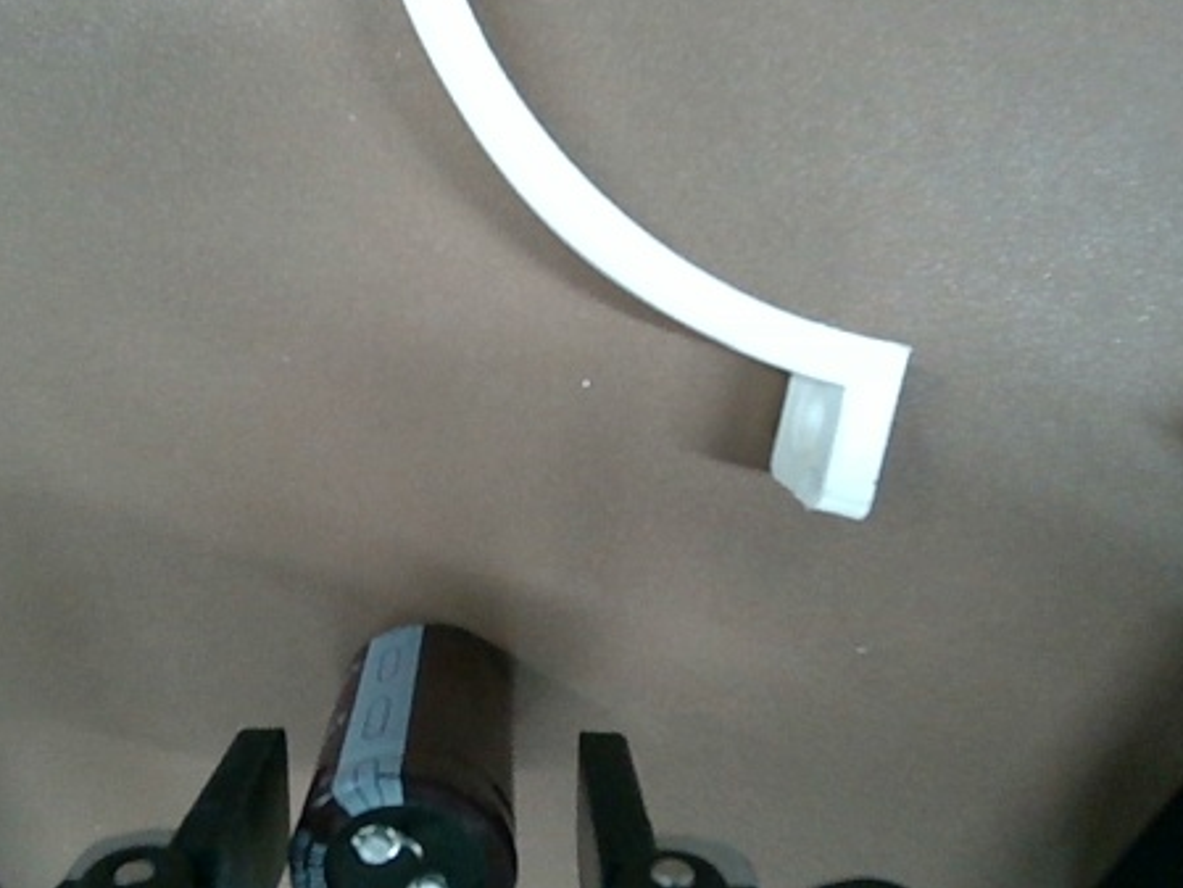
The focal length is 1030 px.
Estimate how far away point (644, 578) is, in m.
0.168
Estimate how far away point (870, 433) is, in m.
0.131
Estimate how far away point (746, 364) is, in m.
0.159
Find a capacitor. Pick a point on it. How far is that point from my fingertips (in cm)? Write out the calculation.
Where the fingertips would meet: at (429, 824), depth ≈ 16.4 cm
Capacitor: at (407, 868), depth ≈ 12.9 cm
Forward = object depth - fingertip depth = 12.9 - 16.4 = -3.5 cm
Right of the fingertips ≈ -0.1 cm
Down from the fingertips ≈ -0.8 cm
Straight-line distance = √(forward² + right² + down²) = √((-3.5)² + (-0.1)² + (-0.8)²) = 3.6 cm
